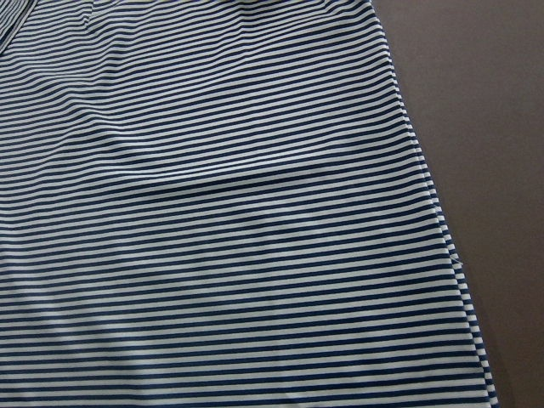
When you look at this picture and think about how far things are from the camera, which would you say is nearer, the surface at <91, 210> or the surface at <524, 225>? Reply in plain English. Between the surface at <91, 210> and the surface at <524, 225>, the one that comes first in depth is the surface at <524, 225>.
distance camera the surface at <246, 270>
In centimeters, please. Reply in plain English. Looking through the camera, the surface at <246, 270> is about 27.3 centimetres away.
What's the distance between the surface at <382, 371> and the surface at <347, 382> (centimeters)? Reply in plain English. The distance of the surface at <382, 371> from the surface at <347, 382> is about 2.2 centimetres.
which is deeper the surface at <347, 382> or the surface at <39, 107>
Reply in plain English. In terms of distance to the camera, between the surface at <347, 382> and the surface at <39, 107> the larger belongs to the surface at <39, 107>.
Say the depth of the surface at <382, 371>. In centimeters, please. Reply in plain English. The surface at <382, 371> sits 23.7 centimetres from the camera.
